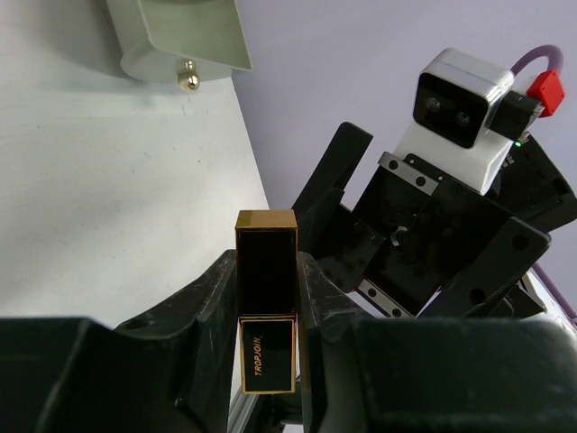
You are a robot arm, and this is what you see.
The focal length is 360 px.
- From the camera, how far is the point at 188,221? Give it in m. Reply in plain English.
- The point at 188,221 lies at roughly 0.432 m from the camera.
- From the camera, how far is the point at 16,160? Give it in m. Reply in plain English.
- The point at 16,160 lies at roughly 0.250 m from the camera.
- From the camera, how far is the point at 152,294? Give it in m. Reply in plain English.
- The point at 152,294 lies at roughly 0.355 m from the camera.
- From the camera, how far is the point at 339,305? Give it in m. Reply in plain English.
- The point at 339,305 lies at roughly 0.088 m from the camera.
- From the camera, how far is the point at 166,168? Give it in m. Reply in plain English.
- The point at 166,168 lies at roughly 0.409 m from the camera.
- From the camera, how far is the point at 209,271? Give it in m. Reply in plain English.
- The point at 209,271 lies at roughly 0.117 m from the camera.
